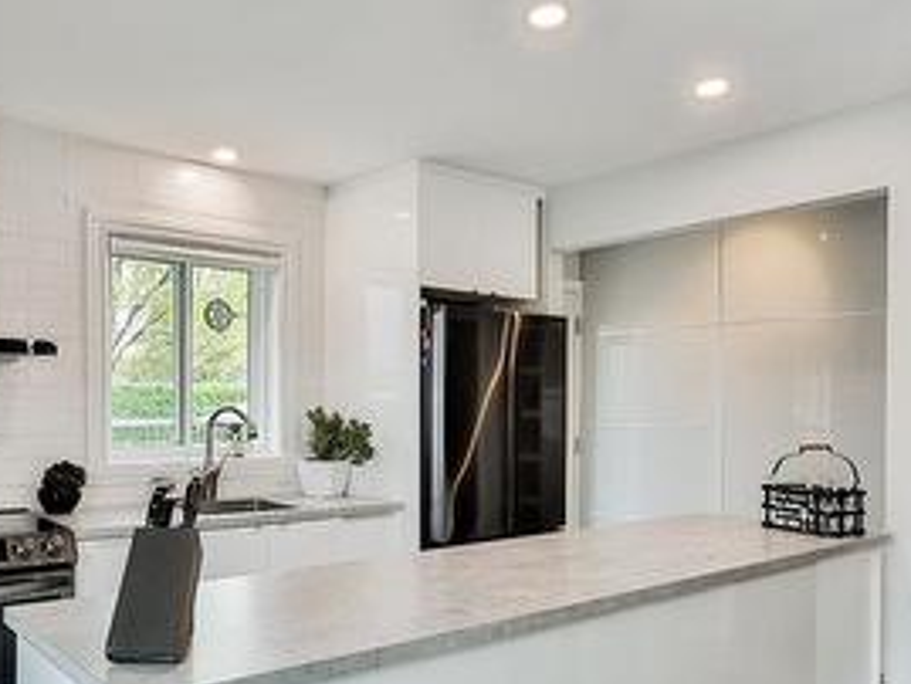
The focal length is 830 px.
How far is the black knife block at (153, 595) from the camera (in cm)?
142.8
